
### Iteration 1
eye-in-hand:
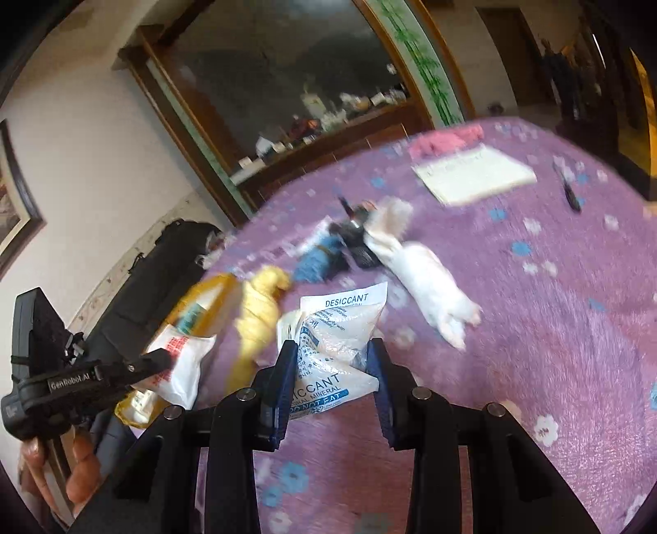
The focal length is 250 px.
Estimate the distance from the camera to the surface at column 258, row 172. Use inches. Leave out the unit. 54.5
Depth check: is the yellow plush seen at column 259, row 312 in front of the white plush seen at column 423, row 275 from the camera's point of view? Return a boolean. false
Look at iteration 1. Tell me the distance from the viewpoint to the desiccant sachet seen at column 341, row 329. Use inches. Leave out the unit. 4.6

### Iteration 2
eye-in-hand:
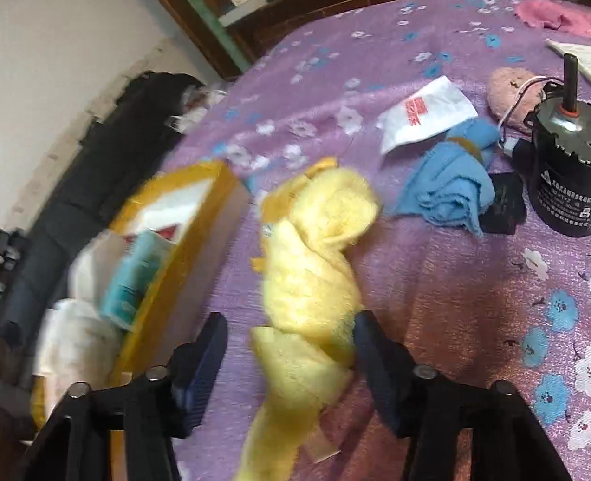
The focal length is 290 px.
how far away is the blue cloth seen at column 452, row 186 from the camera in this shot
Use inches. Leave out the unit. 5.3
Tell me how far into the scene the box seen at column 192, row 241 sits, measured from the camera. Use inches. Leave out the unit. 6.9
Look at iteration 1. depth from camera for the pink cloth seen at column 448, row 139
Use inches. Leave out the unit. 18.1
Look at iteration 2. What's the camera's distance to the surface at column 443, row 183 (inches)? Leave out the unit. 5.3
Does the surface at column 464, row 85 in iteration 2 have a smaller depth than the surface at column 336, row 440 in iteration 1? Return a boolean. false
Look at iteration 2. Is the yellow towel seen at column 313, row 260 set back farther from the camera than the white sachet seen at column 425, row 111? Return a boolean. false
